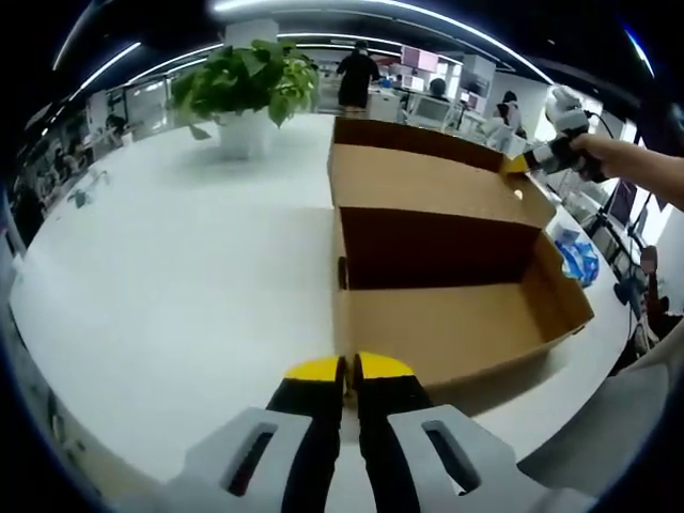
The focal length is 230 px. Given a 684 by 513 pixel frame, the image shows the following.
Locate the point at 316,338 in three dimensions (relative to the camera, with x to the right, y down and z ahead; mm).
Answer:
(-32, 80, 204)

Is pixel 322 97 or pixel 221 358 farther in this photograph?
pixel 322 97

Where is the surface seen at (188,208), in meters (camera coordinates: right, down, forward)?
(-0.287, -0.081, 0.321)

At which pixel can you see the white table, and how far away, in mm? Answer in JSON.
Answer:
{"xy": [160, 278], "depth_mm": 217}

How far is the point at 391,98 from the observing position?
2419 mm

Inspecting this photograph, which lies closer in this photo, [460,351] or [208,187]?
[460,351]

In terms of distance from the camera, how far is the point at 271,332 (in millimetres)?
201

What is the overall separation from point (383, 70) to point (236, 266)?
578.9cm

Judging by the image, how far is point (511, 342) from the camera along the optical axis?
19.5cm

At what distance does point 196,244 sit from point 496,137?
3534mm

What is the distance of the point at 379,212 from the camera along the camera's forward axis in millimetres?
200

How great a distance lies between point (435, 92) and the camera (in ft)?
6.37

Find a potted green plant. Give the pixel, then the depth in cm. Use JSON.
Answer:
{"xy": [251, 80], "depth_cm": 31.0}

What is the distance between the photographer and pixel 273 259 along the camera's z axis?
26.7 cm

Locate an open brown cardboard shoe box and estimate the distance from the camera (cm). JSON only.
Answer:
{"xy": [449, 321], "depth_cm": 21.5}

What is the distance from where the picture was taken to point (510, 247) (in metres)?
0.24

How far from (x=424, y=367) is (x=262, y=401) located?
146mm

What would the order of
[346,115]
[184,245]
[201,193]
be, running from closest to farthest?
[184,245] < [201,193] < [346,115]

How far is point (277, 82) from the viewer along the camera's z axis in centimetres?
35.4
